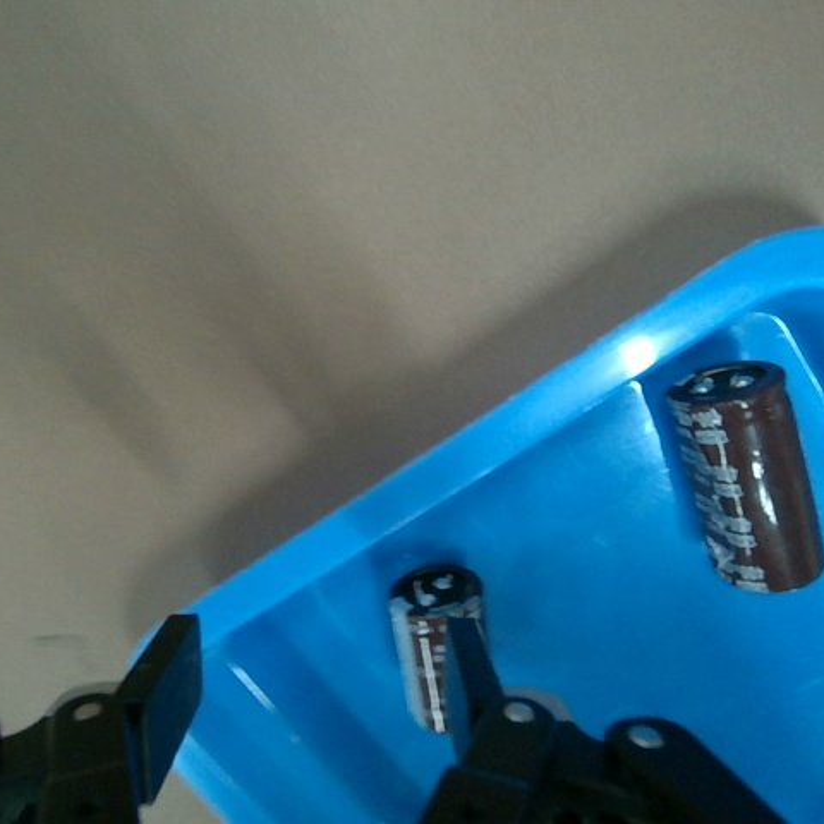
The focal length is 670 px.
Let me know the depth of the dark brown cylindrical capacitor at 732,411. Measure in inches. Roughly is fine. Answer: ~7 inches
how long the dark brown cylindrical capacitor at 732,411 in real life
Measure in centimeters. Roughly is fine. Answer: ~6 centimeters
